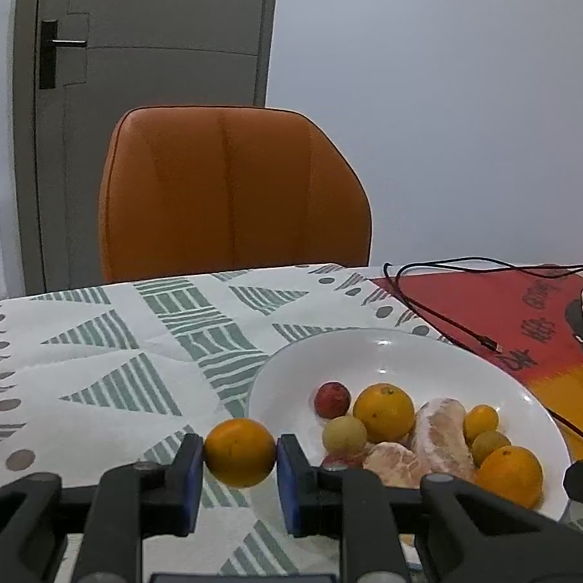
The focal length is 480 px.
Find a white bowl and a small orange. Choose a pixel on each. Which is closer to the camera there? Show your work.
White bowl: at (427, 368), depth ≈ 33.0 cm
Small orange: at (239, 447), depth ≈ 13.7 cm
Comparison: 13.7 < 33.0
Closer: small orange
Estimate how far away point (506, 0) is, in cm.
66.3
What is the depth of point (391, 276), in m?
0.552
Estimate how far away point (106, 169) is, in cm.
59.8
